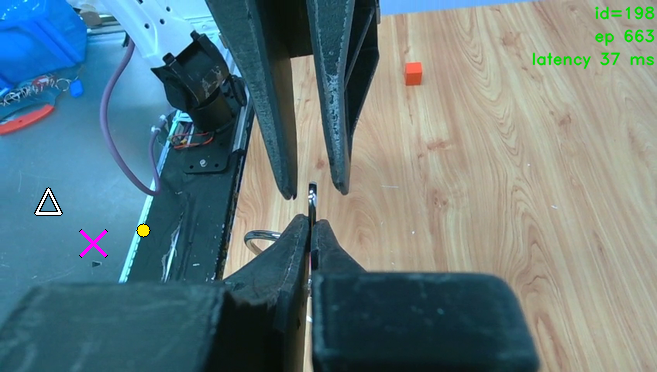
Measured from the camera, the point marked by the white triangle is 51 centimeters away.
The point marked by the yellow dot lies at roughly 46 centimeters from the camera.
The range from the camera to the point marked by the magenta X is 46 centimeters.
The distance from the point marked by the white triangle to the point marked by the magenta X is 13 centimeters.
